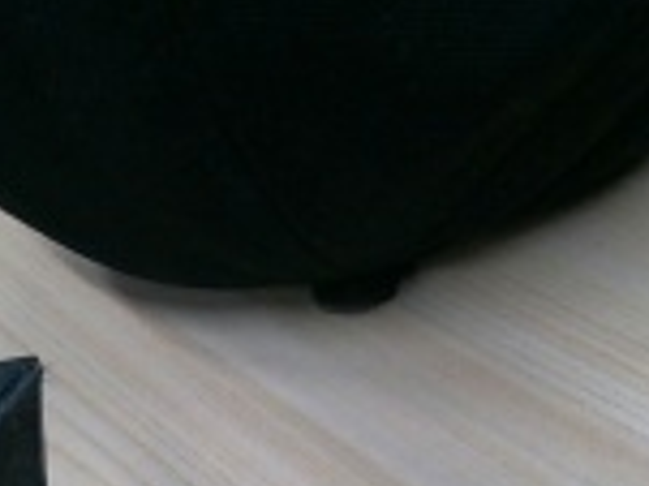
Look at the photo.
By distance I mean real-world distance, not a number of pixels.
How long would a straight line from the point at (58,187) to the point at (307,36) be? Roughly is fine. About 5 centimetres apart.
What's the depth of the cap at (320,23) in this frame? Roughly is fine. The depth is 13 centimetres.
How far is the point at (307,36) from me, looking through this camera? Roughly is fine. Around 13 centimetres.
Can you tell how far the point at (371,346) is from the camera? Roughly is fine. I'd estimate 17 centimetres.
I want to know how far the point at (58,187) is from the camera. Roughly is fine. It's 15 centimetres away.
Out of the point at (79,419) and the point at (208,126), which is closer in? I'd say the point at (208,126).
At what distance from the camera does the point at (388,49) appear? Roughly is fine. Maybe 13 centimetres.
